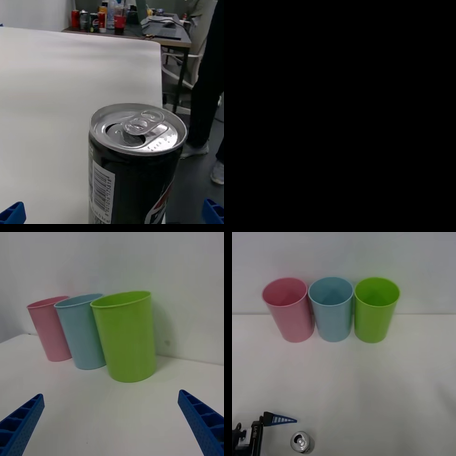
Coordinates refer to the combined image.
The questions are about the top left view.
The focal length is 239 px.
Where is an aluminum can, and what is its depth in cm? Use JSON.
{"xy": [137, 183], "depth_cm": 11.9}
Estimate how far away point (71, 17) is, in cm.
157.2
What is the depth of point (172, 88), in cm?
161.0
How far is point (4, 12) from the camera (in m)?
0.916
